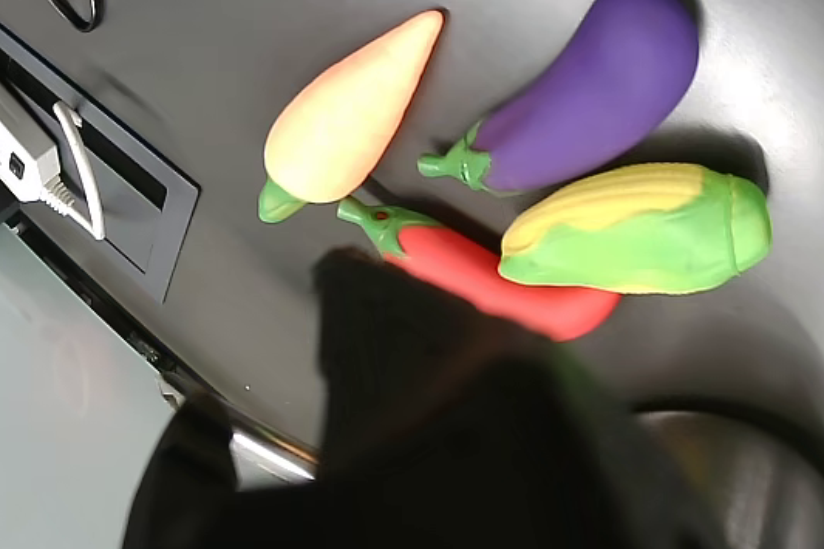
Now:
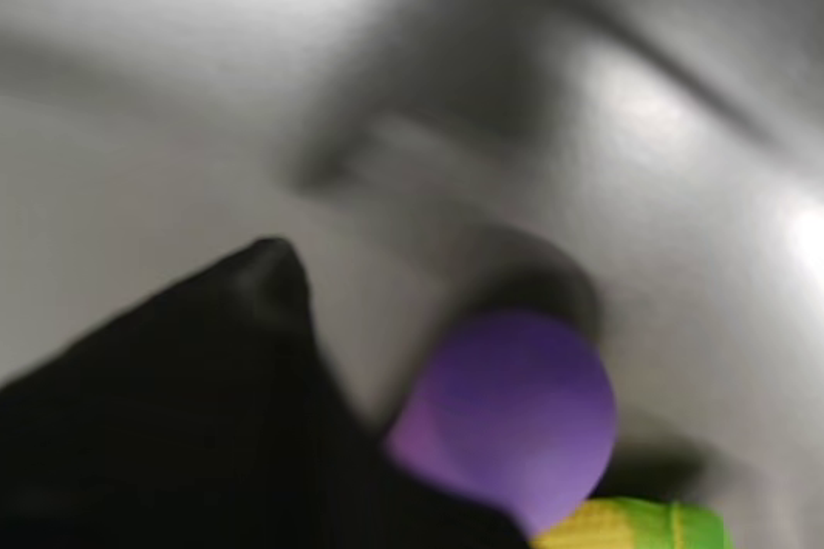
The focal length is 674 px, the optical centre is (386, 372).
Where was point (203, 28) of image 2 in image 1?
out of view
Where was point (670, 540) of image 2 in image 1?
[728, 186]
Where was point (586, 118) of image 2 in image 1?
out of view
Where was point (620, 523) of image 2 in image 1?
[694, 166]
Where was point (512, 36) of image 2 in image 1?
out of view
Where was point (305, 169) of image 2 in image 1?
out of view
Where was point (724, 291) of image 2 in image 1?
[768, 24]
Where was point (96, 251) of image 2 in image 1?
out of view
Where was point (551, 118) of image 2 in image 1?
out of view
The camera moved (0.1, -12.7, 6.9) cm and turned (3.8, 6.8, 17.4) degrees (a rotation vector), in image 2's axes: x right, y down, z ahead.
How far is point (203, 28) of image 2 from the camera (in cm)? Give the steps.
Same point in image 1: out of view, so can't triangulate
Depth ≈ 10.7 cm
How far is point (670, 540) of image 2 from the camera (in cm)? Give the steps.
Same point in image 1: (728, 186)
Lens distortion: too large to triangulate
Depth ≈ 15.3 cm
